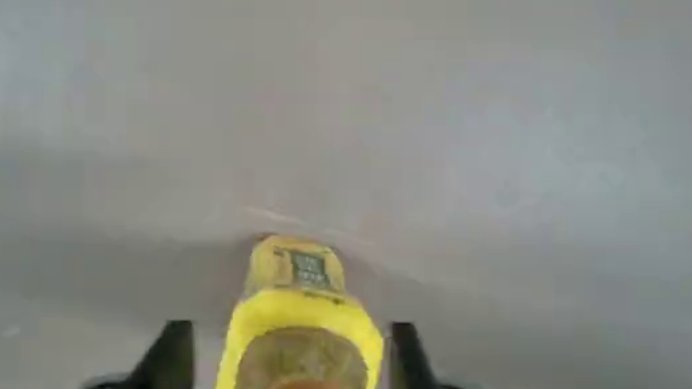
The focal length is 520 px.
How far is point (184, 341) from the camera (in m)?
0.138
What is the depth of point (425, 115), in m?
0.361
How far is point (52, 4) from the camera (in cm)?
34.4
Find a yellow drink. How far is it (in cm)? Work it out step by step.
Location: (297, 333)
Edges: (222, 349), (378, 383)
Size in the image = √((378 − 222)² + (383 − 349)²) = 160 px
Physical size ≈ 5.5 cm
Distance = focal length × physical size ÷ size in the image = 520 × 5.5 ÷ 160 = 17.9 cm
